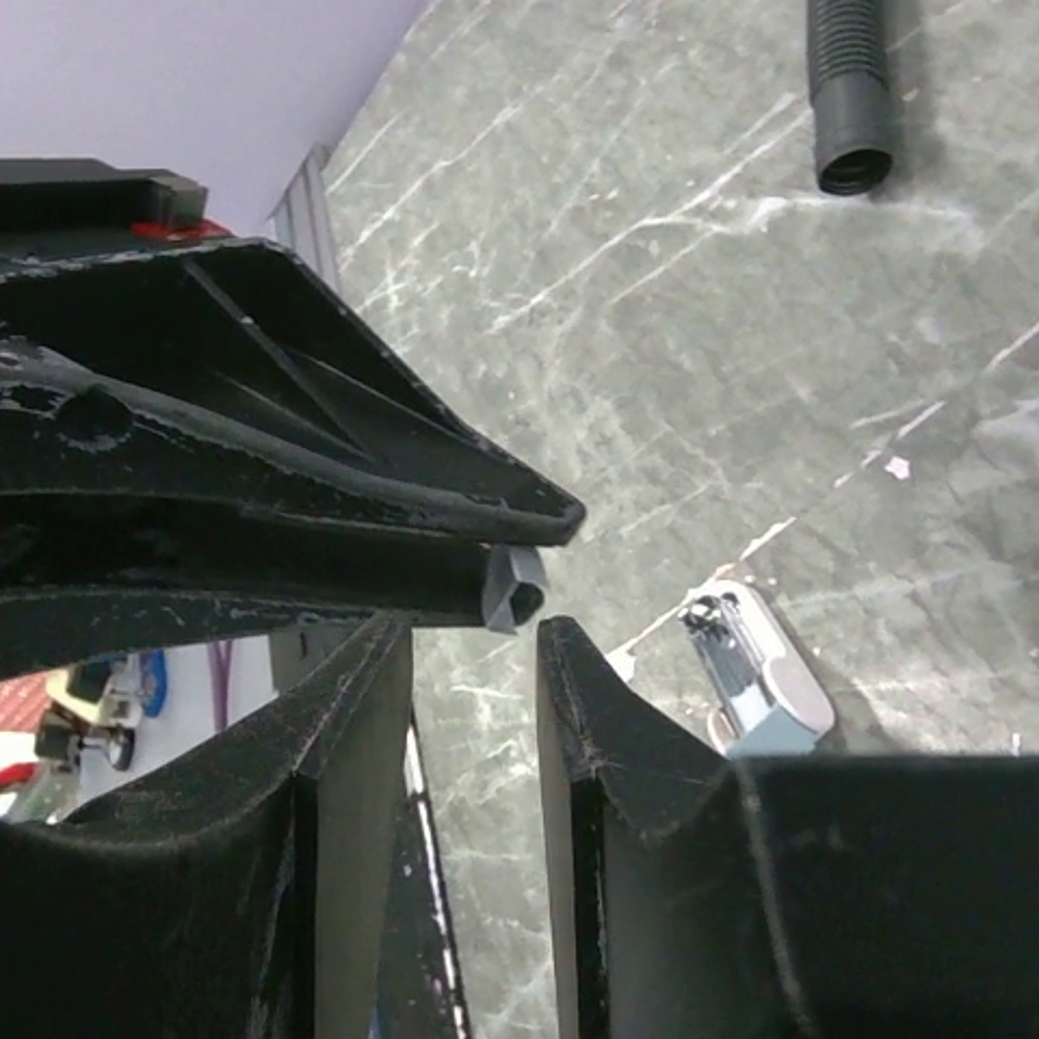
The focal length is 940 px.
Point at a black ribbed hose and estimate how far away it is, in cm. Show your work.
Location: (847, 55)
Edges: (812, 98), (888, 93)
Size in pixels = √((888 − 812)² + (98 − 93)²) = 76 px
True size ≈ 2.3 cm
Distance from the camera = focal length × true size ÷ size in pixels = 940 × 2.3 ÷ 76 = 28.4 cm
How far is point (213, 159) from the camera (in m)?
0.73
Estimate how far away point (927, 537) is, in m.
0.27
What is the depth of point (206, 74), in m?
0.67
